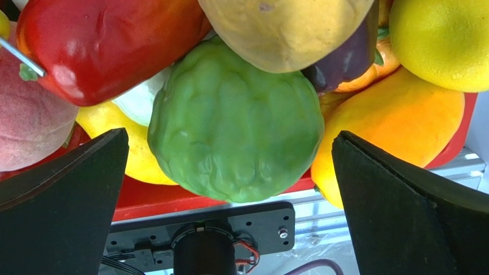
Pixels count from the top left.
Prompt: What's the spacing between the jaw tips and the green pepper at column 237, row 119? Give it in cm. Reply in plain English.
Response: The distance separating the green pepper at column 237, row 119 from the fingertips is 2.2 centimeters.

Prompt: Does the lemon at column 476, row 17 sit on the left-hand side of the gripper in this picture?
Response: no

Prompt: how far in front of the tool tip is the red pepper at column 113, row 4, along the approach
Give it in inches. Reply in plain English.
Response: The forward offset of the red pepper at column 113, row 4 from the gripper's fingertips along the tool axis is 0.8 inches.

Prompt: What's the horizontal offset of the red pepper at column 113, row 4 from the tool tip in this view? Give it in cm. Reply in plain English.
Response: The lateral shift required before the jaws line up with the red pepper at column 113, row 4 is 3.9 centimeters to the left.

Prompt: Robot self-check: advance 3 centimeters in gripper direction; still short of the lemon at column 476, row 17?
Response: yes

